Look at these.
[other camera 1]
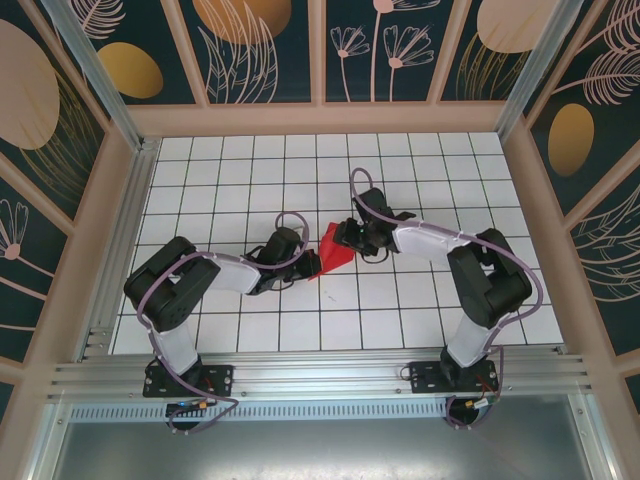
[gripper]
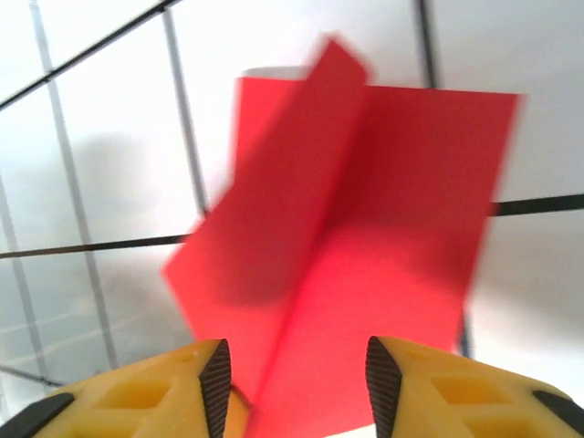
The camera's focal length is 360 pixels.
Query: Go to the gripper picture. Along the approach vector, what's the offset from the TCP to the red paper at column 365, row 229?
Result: around 0.039 metres
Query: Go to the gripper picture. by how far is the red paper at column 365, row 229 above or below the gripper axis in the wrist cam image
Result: up: 0.016 metres
